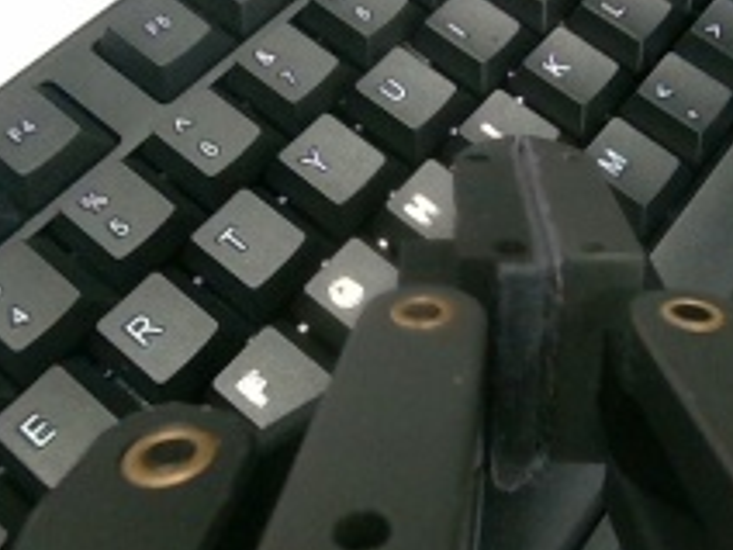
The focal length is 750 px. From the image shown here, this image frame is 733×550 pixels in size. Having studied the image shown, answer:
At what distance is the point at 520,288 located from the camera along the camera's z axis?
0.269ft

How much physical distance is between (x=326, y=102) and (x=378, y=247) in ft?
0.098

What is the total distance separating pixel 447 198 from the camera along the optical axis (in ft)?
0.399

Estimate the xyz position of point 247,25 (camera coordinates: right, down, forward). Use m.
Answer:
(-0.021, -0.045, 0.140)

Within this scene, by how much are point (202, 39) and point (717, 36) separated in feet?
0.309

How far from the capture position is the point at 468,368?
0.070 meters

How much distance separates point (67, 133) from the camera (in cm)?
12.8

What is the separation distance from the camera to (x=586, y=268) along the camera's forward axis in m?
0.081

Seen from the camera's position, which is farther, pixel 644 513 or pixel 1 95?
pixel 1 95

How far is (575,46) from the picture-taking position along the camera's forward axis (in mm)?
133

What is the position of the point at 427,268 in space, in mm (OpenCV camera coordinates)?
(8, -1, 91)

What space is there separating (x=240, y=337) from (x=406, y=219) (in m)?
0.031

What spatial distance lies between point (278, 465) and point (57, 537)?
1.9cm

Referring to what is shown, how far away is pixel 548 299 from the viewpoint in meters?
0.082

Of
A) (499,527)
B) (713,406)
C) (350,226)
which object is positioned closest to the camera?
(713,406)

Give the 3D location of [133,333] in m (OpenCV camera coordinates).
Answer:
(-0.033, 0.009, 0.115)

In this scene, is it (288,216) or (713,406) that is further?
(288,216)

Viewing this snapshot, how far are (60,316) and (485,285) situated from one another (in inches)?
2.61

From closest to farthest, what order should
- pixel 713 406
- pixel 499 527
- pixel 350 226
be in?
pixel 713 406, pixel 499 527, pixel 350 226

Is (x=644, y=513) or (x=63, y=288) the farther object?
(x=63, y=288)

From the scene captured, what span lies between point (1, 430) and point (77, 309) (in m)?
0.019

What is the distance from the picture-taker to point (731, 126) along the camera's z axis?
0.131 m

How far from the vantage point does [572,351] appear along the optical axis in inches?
3.34
